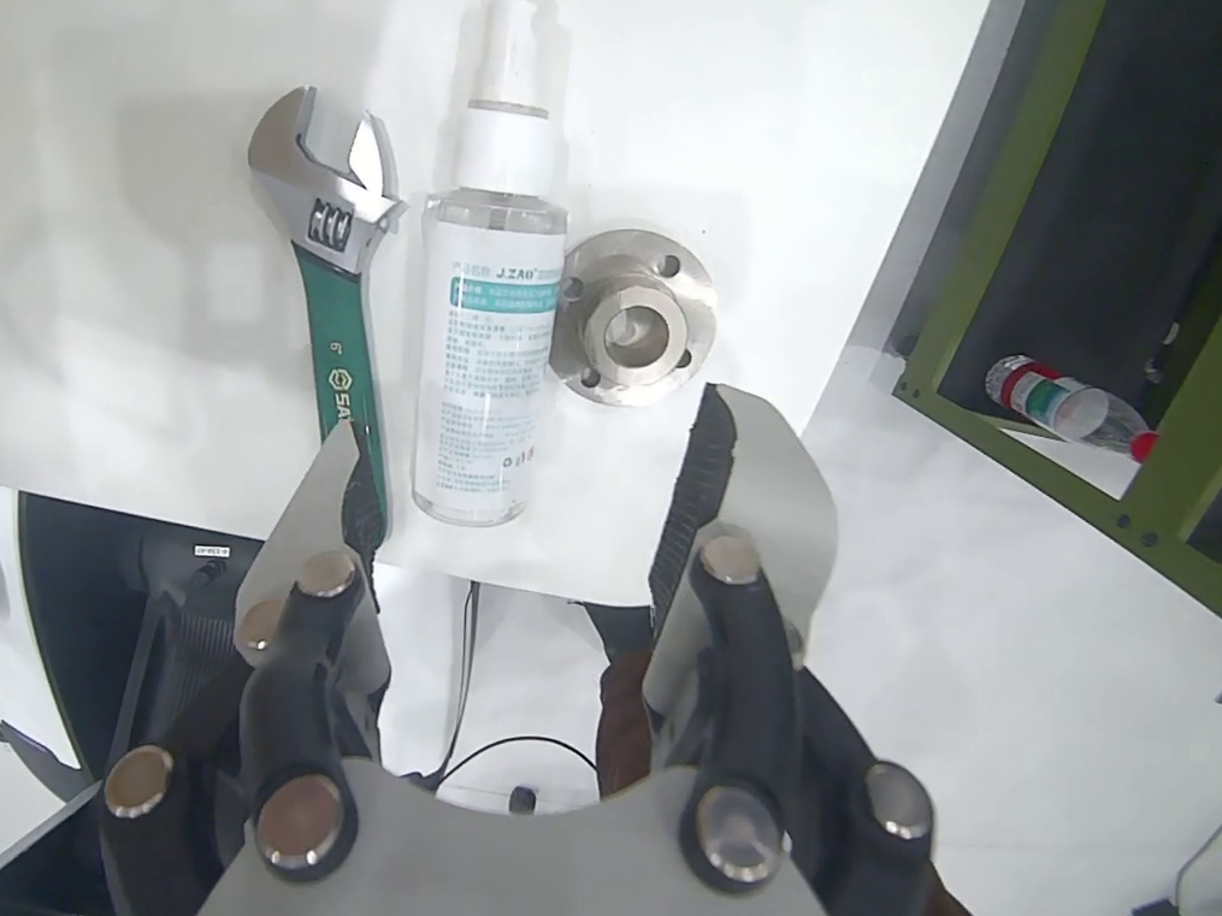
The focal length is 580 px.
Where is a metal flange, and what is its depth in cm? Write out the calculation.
Position in the image: (636, 296)
Edges: (622, 405), (650, 232)
Size in pixels = sqrt((650 - 622)^2 + (405 - 232)^2) = 175 px
Real size: about 5.4 cm
Depth = focal length * real size / size in pixels = 580 * 5.4 / 175 = 17.9 cm
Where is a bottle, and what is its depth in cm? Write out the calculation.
Position in the image: (491, 235)
Edges: (425, 254), (563, 259)
Size in pixels = sqrt((563 - 425)^2 + (259 - 254)^2) = 138 px
Real size: about 3.6 cm
Depth = focal length * real size / size in pixels = 580 * 3.6 / 138 = 15.1 cm
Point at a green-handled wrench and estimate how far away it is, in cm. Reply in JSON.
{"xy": [337, 213], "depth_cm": 16.9}
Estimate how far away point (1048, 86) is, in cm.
55.4
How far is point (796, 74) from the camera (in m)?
0.156
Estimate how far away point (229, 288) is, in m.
0.188
